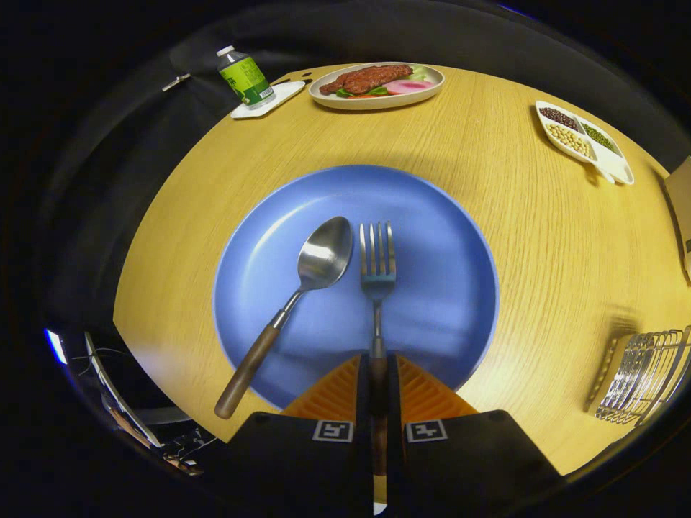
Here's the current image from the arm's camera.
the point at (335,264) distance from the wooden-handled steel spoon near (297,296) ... 38 millimeters.
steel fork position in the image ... (376,270)
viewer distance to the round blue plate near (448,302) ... 140 millimeters.
